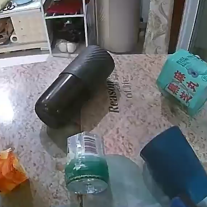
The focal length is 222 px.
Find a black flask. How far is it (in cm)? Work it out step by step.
Pixel: (72, 90)
Endpoints: (60, 73), (88, 98)
Size in the image = sqrt((88 - 60)**2 + (98 - 73)**2) = 38 px
True size ~ 6.9 cm
Depth = focal length * true size / size in the image = 222 * 6.9 / 38 = 40.3 cm
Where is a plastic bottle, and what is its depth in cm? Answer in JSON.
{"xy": [86, 166], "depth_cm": 29.9}
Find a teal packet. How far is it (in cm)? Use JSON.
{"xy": [188, 84], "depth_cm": 35.0}
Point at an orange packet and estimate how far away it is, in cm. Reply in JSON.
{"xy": [3, 172], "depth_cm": 31.0}
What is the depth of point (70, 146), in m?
0.330
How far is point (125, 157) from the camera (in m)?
0.372
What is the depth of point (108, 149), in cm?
38.3
